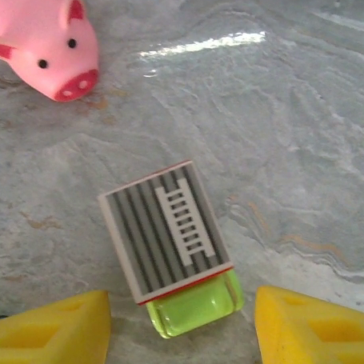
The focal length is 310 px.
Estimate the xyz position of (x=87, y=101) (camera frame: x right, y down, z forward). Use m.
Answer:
(-0.036, -0.030, 0.118)

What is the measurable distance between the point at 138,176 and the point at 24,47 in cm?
5.5

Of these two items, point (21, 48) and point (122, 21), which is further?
point (122, 21)

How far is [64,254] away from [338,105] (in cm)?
11.5

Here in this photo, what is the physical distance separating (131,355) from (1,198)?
0.074 metres

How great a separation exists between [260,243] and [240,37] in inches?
3.11

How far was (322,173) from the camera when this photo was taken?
0.115 metres

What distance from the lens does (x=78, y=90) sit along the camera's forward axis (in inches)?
4.35

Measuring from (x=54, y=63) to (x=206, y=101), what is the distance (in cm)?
5.4

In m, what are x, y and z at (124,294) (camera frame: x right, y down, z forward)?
(-0.020, 0.040, 0.110)

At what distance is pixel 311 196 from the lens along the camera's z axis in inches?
4.49

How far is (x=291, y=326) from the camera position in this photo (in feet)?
0.220

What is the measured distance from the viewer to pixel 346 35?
12.1 centimetres

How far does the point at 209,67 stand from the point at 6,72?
78 mm

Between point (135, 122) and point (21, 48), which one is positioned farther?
point (135, 122)

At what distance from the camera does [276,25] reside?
0.399ft

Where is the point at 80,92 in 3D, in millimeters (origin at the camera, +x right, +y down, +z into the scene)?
(-37, -32, 112)

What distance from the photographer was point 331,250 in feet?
0.366

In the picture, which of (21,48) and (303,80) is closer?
(21,48)

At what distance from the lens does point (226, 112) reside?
0.118 meters

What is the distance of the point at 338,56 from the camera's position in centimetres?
12.0
